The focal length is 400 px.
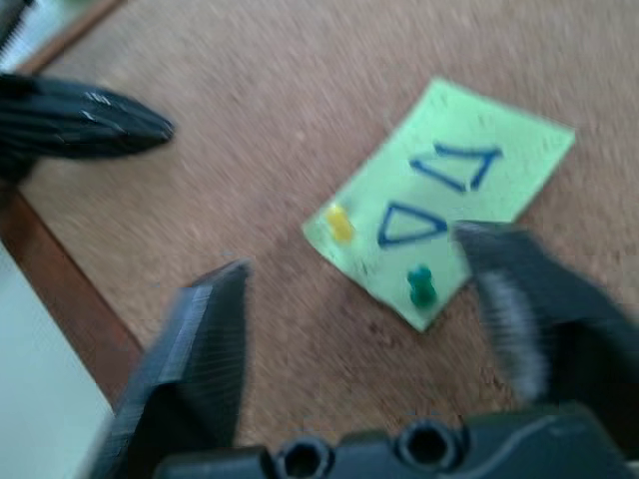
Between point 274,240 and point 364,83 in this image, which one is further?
point 364,83

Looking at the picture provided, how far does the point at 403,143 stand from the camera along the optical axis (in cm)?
14.6

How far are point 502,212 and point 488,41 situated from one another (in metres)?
0.080

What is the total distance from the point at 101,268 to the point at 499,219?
0.145m

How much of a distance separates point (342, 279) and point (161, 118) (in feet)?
0.372

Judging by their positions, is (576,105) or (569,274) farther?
(576,105)

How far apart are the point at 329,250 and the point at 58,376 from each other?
105 mm

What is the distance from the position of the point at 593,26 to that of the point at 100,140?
0.671 feet

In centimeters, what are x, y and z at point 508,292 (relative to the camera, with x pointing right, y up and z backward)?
(3.7, -1.0, -7.6)

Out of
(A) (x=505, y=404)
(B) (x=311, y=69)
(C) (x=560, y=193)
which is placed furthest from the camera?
(B) (x=311, y=69)

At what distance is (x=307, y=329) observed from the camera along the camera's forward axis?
0.124 metres

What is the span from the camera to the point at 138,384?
0.066 m

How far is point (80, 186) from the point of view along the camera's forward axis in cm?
17.6

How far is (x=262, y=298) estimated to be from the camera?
132mm

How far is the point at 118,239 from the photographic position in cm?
15.7

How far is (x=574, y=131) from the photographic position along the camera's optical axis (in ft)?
0.437

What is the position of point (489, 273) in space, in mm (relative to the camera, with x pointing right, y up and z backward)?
(37, -7, -83)

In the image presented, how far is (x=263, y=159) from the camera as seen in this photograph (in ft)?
0.519

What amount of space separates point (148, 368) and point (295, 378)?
0.059 m

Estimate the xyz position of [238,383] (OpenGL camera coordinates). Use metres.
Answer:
(-0.017, -0.031, -0.085)

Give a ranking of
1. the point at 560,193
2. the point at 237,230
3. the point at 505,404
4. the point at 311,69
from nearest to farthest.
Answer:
the point at 505,404 < the point at 560,193 < the point at 237,230 < the point at 311,69

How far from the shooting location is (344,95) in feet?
0.535

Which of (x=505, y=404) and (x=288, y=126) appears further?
(x=288, y=126)
